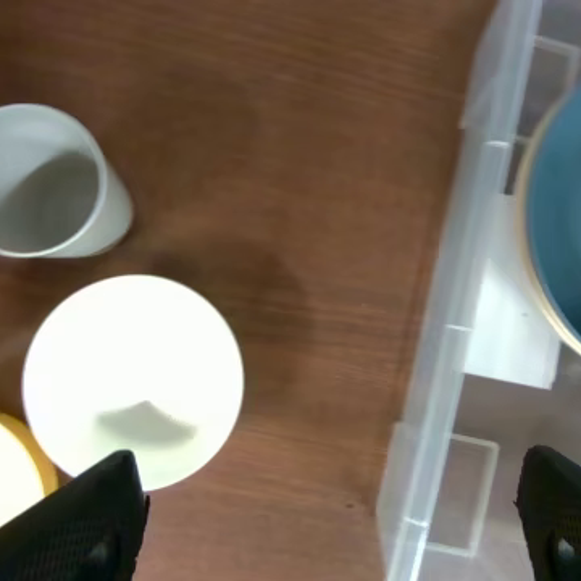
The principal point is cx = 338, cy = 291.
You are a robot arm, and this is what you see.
Using camera axes x right, y down, z forward, what displacement in cm would take the gripper's fingertips to the white cup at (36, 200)? (-18.7, -9.1, 23.0)
